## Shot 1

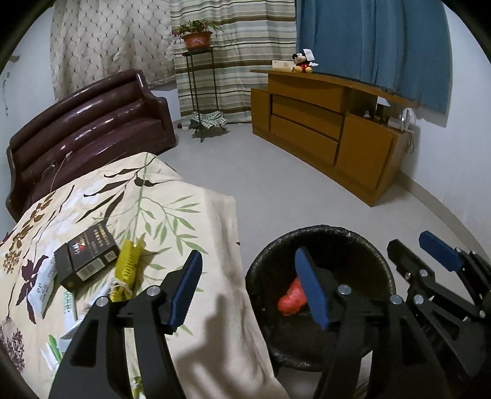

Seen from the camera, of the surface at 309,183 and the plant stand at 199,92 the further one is the plant stand at 199,92.
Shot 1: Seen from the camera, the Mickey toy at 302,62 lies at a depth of 43.1 in.
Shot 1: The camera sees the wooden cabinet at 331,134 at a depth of 42.0 in.
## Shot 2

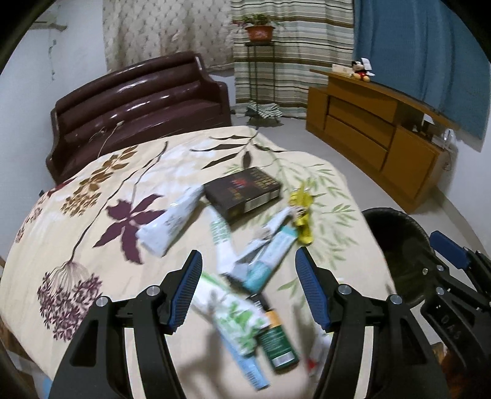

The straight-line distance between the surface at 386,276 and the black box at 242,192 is 7.9 in.
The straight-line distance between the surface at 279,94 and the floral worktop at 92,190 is 85.3 in.
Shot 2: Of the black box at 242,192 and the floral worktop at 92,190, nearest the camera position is the black box.
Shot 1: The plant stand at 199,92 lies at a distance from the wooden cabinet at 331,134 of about 59.3 in.
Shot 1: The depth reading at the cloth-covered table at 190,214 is 8.5 in.
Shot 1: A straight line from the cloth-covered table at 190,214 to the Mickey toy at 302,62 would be 59.1 in long.
